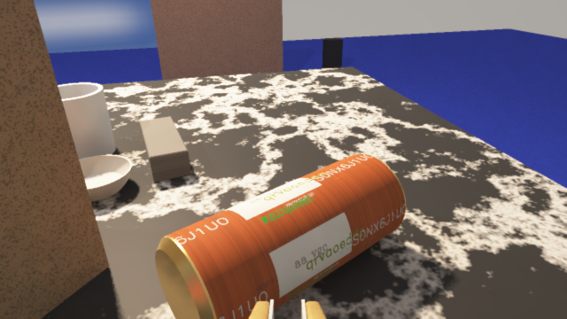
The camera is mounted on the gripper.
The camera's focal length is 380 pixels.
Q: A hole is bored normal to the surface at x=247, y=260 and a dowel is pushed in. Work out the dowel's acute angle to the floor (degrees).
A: 45°
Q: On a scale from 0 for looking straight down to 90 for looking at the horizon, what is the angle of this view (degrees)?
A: 63°
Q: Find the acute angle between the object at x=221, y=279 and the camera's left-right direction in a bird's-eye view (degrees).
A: 40°
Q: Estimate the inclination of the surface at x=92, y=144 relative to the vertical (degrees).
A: 1°
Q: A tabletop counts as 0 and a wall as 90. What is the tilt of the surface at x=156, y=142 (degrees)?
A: 0°
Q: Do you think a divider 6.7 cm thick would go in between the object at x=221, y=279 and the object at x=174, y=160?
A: yes
